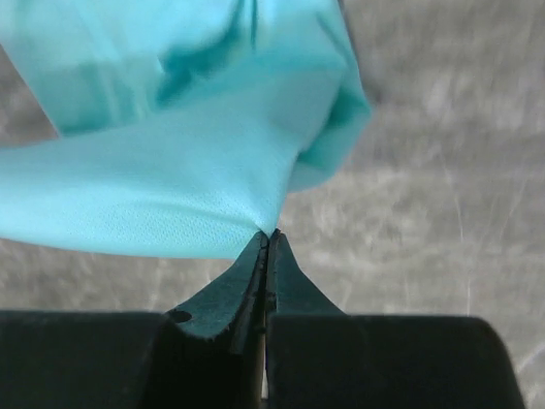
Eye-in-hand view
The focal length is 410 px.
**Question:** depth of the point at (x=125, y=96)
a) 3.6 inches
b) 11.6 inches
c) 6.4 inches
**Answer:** b

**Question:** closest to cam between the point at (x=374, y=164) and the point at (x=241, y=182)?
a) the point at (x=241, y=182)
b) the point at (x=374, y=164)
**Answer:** a

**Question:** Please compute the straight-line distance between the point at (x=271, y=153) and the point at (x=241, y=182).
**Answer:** 0.6 inches

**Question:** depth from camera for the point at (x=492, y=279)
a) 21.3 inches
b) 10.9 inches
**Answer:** b

